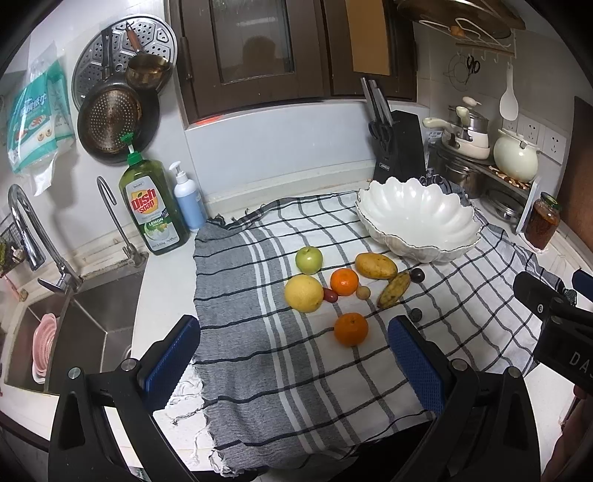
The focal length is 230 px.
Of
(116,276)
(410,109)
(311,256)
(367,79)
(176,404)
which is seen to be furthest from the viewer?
(410,109)

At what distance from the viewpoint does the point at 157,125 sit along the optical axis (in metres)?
0.407

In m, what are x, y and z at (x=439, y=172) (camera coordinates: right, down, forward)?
(0.481, -0.261, 0.611)

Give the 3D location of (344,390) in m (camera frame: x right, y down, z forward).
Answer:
(0.065, 0.176, 0.247)

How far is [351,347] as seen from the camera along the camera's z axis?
0.293 m

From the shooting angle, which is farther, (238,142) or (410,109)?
(410,109)

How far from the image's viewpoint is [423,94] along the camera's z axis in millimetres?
577

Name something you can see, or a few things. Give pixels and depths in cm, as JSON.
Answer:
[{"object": "fruits", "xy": [344, 281], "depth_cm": 34.7}]

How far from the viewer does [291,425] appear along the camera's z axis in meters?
0.218

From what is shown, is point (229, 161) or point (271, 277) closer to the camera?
point (271, 277)

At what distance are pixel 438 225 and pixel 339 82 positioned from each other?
19.40 inches

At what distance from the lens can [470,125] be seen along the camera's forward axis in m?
0.442

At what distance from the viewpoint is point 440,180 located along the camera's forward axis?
0.575m

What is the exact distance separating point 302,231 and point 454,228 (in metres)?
0.362

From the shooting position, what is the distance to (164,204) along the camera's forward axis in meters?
0.440

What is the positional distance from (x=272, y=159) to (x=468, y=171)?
588mm

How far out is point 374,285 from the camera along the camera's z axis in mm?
368

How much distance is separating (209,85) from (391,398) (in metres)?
0.731
